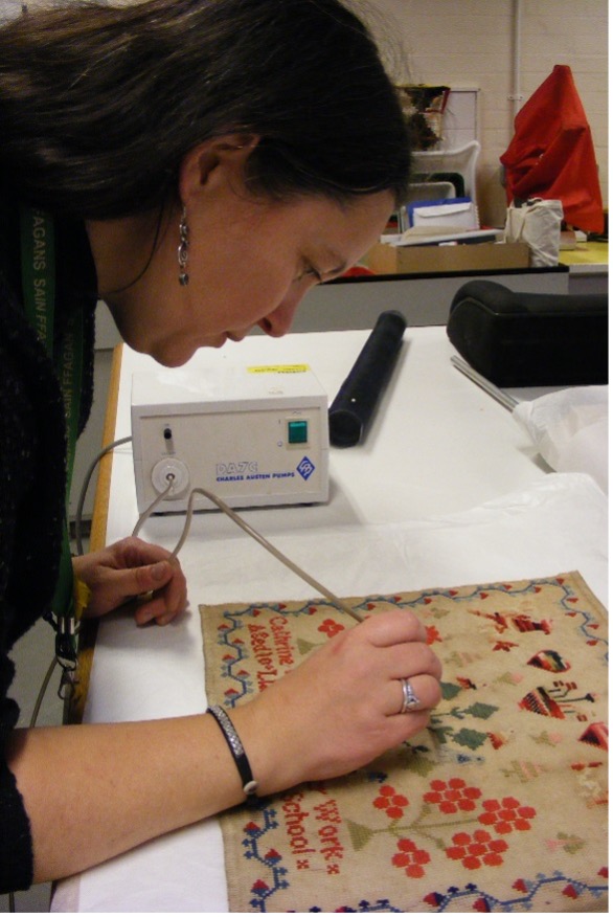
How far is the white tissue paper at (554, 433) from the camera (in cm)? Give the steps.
Opposite edges: (607, 385), (607, 495)
Actual size ~ 15.0 cm
Apparent size = 495 - 385 = 110 px
Focal length ~ 840 px
Depth = focal length * actual size / apparent size = 840 * 15.0 / 110 = 114.5 cm
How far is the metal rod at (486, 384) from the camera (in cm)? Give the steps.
Opposite edges: (450, 358), (515, 408)
Actual size ~ 14.2 cm
Apparent size = sqrt((515 - 450)**2 + (408 - 358)**2) = 82 px
Depth = focal length * actual size / apparent size = 840 * 14.2 / 82 = 145.5 cm
